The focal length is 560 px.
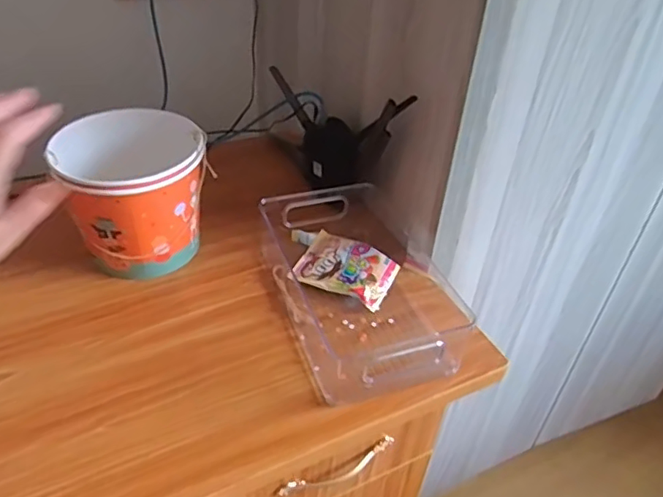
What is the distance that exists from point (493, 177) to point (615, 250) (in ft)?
1.199

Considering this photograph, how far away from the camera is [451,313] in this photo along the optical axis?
65.0 cm

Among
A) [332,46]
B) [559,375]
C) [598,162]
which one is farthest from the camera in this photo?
[559,375]

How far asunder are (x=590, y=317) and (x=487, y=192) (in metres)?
0.475

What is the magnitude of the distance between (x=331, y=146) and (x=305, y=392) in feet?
1.168

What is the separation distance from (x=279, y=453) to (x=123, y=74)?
0.729m

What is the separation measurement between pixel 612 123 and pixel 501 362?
33.3cm

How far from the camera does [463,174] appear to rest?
62.4 centimetres

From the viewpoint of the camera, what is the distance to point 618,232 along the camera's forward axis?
2.818 ft

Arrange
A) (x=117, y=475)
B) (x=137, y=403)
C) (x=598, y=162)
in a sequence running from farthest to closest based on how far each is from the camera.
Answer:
(x=598, y=162)
(x=137, y=403)
(x=117, y=475)

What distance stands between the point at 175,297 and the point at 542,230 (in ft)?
1.620

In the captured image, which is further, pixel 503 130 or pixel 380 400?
pixel 503 130

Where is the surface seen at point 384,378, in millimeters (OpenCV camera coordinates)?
(52, 129, 557)

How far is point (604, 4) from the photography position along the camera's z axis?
0.568m

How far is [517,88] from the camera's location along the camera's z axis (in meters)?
0.585

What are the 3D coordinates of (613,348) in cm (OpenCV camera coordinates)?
(55.5, 19.6, 110.5)

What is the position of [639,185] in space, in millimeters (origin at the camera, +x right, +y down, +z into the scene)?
(445, -91, 809)

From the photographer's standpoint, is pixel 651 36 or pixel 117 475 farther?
pixel 651 36

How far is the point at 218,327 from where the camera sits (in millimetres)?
611

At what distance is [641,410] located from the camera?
1442 mm

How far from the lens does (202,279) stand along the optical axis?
2.186 feet

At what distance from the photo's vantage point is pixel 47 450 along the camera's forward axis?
48.9 cm

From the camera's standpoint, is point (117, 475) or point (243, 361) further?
point (243, 361)
